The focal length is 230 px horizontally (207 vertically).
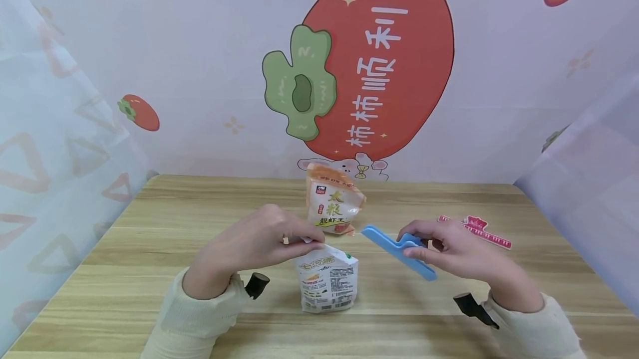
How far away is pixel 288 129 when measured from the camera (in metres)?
0.502

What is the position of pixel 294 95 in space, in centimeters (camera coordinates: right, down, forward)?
(-4.9, -17.8, 44.3)

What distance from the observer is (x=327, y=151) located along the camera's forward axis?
562 mm

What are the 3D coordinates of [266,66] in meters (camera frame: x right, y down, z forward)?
(-0.094, -0.217, 0.402)

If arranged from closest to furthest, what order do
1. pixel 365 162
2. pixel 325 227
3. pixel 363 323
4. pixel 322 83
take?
pixel 363 323 → pixel 322 83 → pixel 325 227 → pixel 365 162

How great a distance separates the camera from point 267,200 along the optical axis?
57.7cm

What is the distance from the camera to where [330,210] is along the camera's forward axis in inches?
18.41

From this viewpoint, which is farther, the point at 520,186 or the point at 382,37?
the point at 520,186

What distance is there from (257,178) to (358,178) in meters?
0.273

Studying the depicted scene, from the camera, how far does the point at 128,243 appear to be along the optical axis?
478 mm

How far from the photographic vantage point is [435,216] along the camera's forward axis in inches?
21.72

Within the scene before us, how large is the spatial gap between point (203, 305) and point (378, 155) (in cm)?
47.3

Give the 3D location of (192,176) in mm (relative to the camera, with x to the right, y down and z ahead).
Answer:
(-344, -11, 626)

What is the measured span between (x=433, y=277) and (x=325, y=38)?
1.473 feet

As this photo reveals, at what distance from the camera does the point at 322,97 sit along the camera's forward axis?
0.450 meters

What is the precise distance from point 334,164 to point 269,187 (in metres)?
0.181

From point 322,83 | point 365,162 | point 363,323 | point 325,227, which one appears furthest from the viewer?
point 365,162

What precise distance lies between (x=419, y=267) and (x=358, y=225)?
21.0cm

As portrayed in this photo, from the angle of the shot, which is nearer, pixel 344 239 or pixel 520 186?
pixel 344 239

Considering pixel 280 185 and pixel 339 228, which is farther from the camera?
pixel 280 185

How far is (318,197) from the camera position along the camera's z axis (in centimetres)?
45.6

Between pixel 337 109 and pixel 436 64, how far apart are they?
19.0 cm

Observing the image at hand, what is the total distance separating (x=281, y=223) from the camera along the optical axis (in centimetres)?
23.9
